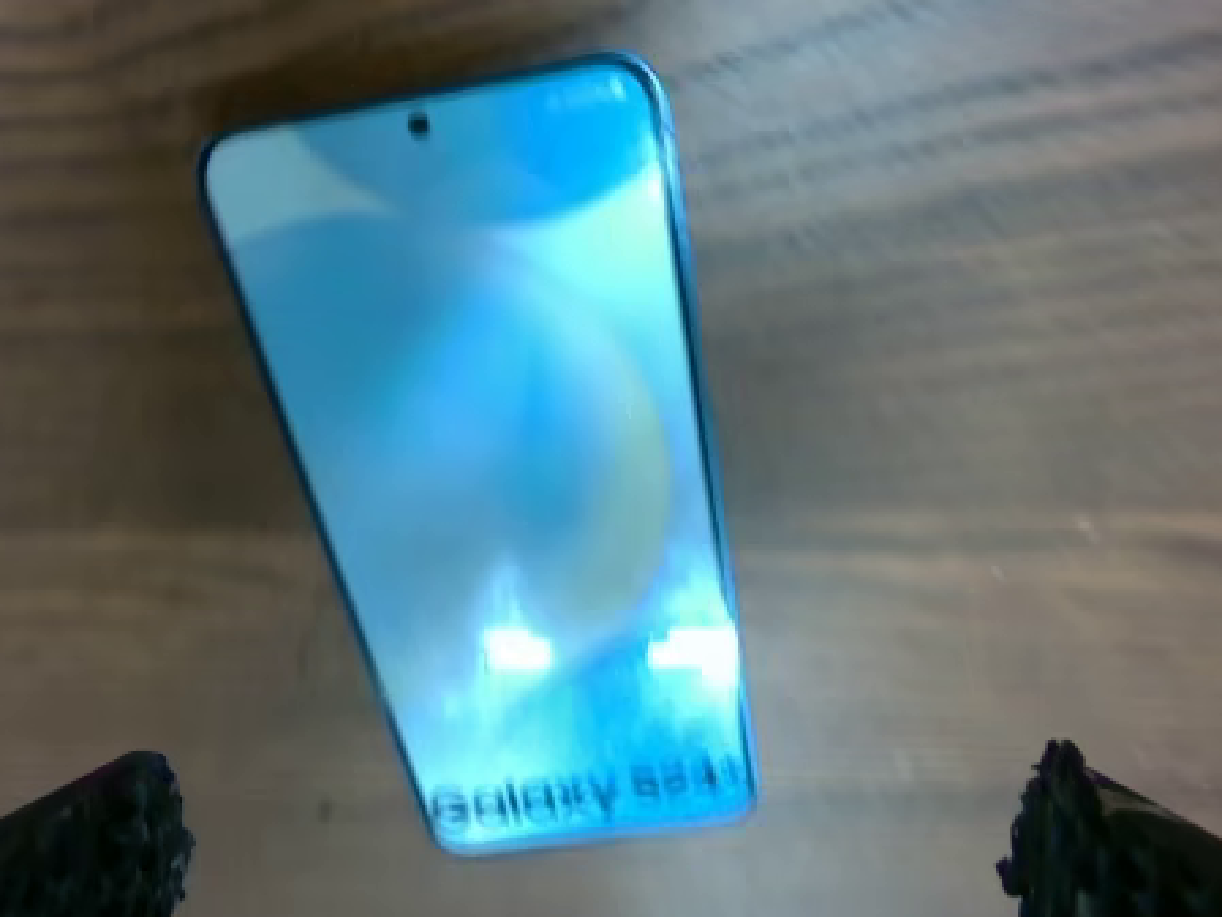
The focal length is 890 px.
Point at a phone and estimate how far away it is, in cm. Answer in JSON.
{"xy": [447, 221], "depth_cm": 13.7}
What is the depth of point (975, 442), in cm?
16.8
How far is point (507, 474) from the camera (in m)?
0.16
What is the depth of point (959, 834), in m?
0.21
